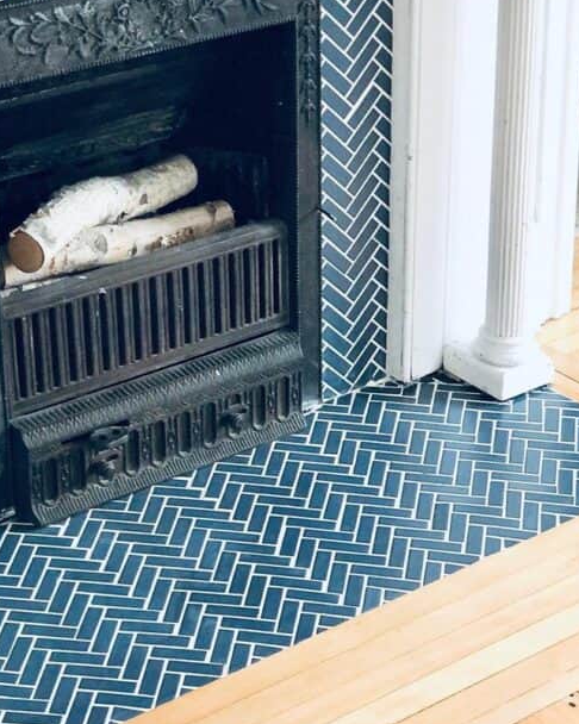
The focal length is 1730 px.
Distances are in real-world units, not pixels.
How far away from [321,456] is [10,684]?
97 cm

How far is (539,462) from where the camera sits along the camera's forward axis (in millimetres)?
3865

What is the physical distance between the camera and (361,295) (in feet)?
13.4

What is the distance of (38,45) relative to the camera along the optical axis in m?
3.32

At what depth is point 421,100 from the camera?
389 centimetres

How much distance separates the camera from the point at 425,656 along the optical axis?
326 centimetres

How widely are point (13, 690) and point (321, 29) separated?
155 cm

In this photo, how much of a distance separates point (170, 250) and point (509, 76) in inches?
33.7

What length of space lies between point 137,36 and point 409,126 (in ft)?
2.45

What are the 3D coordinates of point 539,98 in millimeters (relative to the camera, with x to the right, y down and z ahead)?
(579, -611, 3979)

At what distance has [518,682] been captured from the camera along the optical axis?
319 centimetres

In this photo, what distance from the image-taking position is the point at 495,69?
397 centimetres

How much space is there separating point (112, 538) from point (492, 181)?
1207 mm

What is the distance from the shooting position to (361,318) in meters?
4.11

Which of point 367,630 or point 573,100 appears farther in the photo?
point 573,100

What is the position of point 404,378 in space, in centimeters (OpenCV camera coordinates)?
(28, 4, 417)

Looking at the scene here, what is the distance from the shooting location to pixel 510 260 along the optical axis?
4.01 meters

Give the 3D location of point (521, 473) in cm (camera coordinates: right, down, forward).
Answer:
(51, 24, 382)

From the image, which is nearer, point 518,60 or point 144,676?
point 144,676

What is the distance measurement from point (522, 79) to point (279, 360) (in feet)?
2.74

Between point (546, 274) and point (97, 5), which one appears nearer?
point (97, 5)
